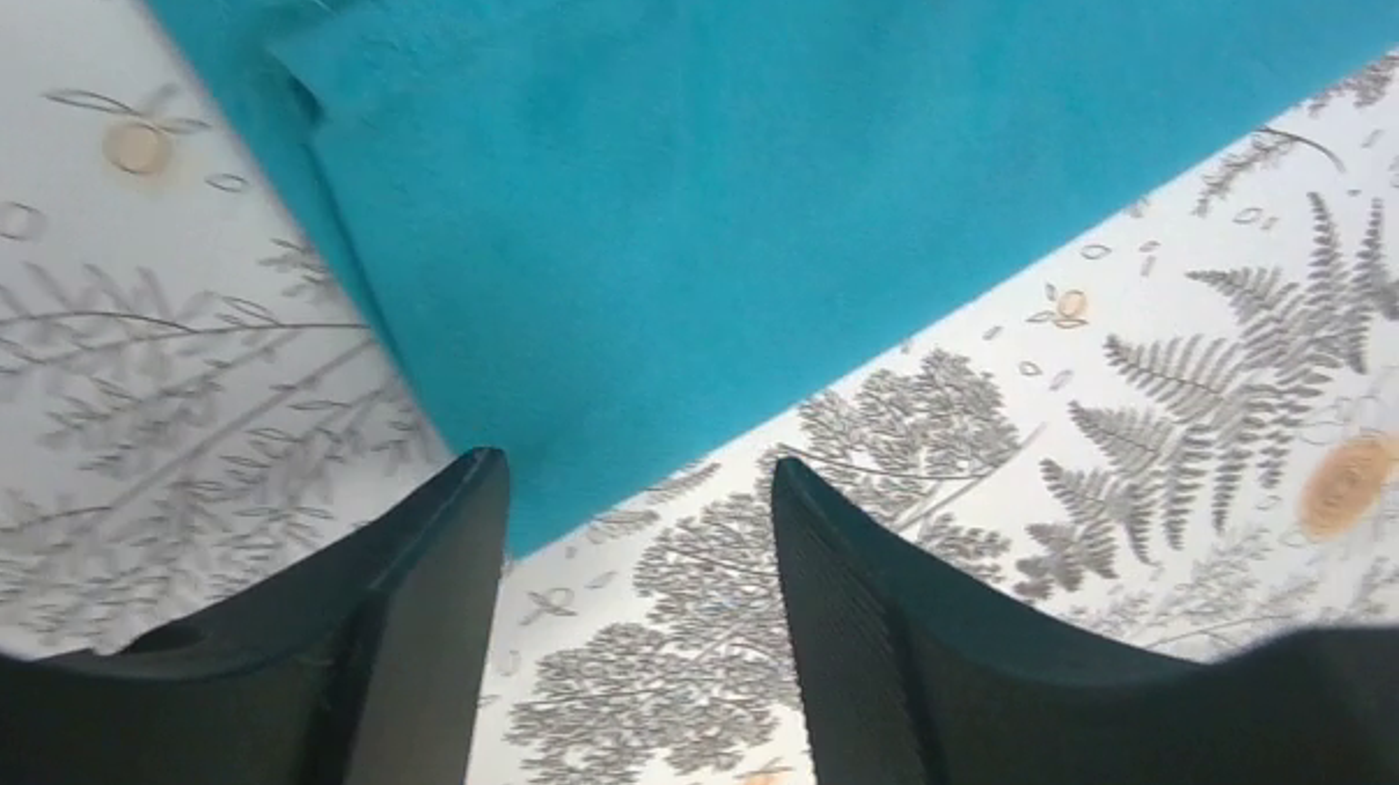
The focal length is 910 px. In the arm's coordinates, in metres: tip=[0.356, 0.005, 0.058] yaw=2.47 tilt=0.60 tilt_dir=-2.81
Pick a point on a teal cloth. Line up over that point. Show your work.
Teal cloth: at (649, 137)
Going straight down, the gripper lands at: (564, 383)
Offset right in the picture ≈ 0.019 m
Offset up in the picture ≈ 0.048 m
Picture right, in the arm's axes = (cos(yaw), sin(yaw)) = (cos(2.47), sin(2.47)) = (-0.783, 0.622)
Picture up, in the arm's axes = (-sin(yaw), cos(yaw)) = (-0.622, -0.783)
Move = offset right * picture right + offset up * picture up = 0.019 * (-0.783, 0.622) + 0.048 * (-0.622, -0.783) = (-0.045, -0.026) m
New position = tip + move = (0.356, 0.005) + (-0.045, -0.026) = (0.311, -0.021) m
Distance to move = sqrt((-0.045)^2 + (-0.026)^2) = 0.052 m
Lined up already (within 0.02 m)? 0.052 >= 0.02, so no
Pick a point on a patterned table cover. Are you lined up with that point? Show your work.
Patterned table cover: at (1150, 431)
Going straight down, the gripper lands at: (564, 383)
Offset right in the picture ≈ 0.175 m
Offset up in the picture ≈ -0.041 m
Picture right, in the arm's axes = (cos(yaw), sin(yaw)) = (cos(2.47), sin(2.47)) = (-0.783, 0.622)
Picture up, in the arm's axes = (-sin(yaw), cos(yaw)) = (-0.622, -0.783)
Move = offset right * picture right + offset up * picture up = 0.175 * (-0.783, 0.622) + (-0.041) * (-0.622, -0.783) = (-0.112, 0.141) m
New position = tip + move = (0.356, 0.005) + (-0.112, 0.141) = (0.244, 0.146) m
Distance to move = sqrt((-0.112)^2 + 0.141^2) = 0.180 m
Lined up (within 0.02 m)? 0.180 >= 0.02, so no
